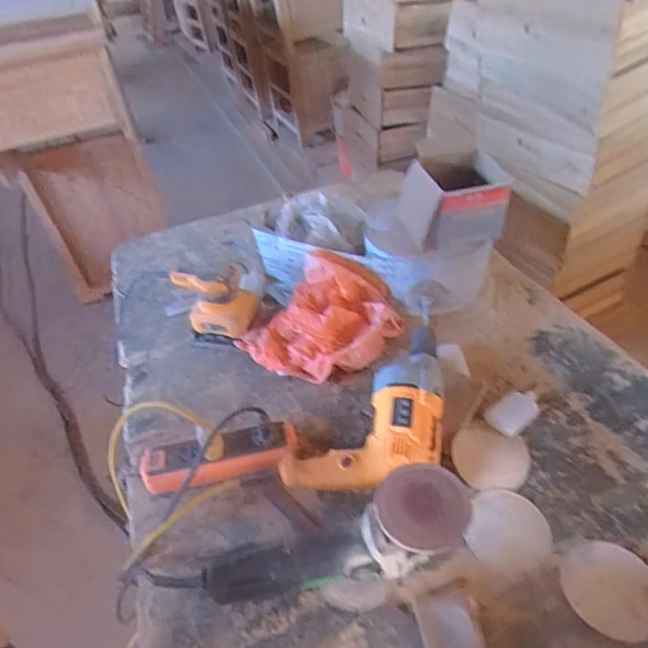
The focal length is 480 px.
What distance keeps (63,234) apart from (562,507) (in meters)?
1.94

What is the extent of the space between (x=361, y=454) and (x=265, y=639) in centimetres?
22.4

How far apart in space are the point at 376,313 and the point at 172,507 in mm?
397

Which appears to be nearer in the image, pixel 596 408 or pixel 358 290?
pixel 596 408

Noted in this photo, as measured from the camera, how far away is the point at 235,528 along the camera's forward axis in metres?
0.60

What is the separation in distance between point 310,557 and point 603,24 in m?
1.21

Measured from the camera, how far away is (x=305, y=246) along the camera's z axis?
2.761ft

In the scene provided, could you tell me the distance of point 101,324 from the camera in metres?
1.93

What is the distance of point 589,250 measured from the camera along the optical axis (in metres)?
1.35

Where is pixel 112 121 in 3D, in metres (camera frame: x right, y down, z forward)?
(-0.601, -0.574, 1.360)

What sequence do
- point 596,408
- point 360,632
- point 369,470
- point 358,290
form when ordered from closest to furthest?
point 360,632
point 369,470
point 596,408
point 358,290

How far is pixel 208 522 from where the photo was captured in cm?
60.8

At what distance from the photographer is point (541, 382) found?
0.70 m

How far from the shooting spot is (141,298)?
948mm

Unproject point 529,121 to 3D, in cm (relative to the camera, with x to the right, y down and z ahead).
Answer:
(54.9, -54.0, 127.9)

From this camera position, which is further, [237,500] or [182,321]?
[182,321]

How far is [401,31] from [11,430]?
6.155ft

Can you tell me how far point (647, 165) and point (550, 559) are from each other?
1115 millimetres

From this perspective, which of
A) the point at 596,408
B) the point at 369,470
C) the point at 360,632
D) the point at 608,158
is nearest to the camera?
the point at 360,632

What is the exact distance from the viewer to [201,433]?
61.5 cm

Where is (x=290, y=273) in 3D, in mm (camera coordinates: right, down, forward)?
(-64, -96, 919)

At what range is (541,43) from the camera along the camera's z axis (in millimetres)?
1143

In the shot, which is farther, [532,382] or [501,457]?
[532,382]
